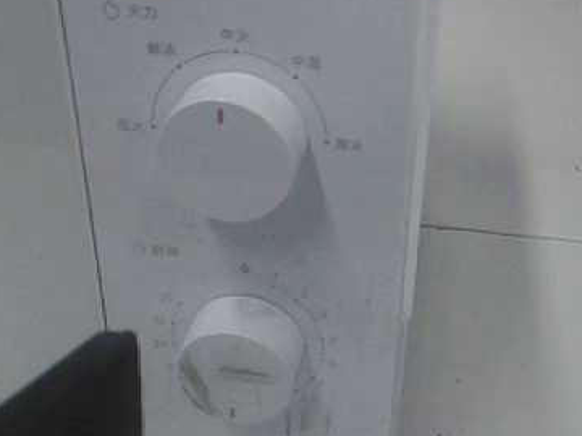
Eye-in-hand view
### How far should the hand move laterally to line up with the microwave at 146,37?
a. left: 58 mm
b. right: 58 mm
a

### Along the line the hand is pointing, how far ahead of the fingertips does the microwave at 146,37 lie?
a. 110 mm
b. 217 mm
a

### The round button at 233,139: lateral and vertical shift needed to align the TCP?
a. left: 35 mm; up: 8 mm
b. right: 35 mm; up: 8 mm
a

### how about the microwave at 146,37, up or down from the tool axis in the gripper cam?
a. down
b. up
b

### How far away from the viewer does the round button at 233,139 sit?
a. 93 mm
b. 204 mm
b

